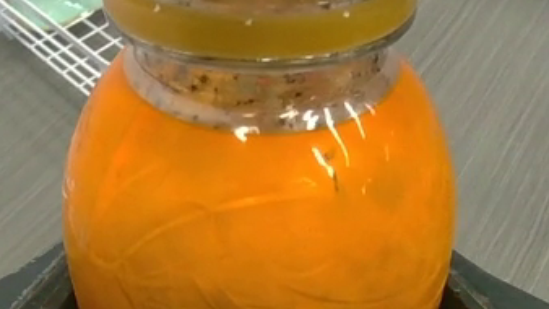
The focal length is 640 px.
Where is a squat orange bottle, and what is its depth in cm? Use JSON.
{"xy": [260, 176], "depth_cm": 7.9}
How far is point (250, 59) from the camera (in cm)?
7.4
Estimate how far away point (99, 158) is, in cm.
8.7
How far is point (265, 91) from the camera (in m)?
0.079
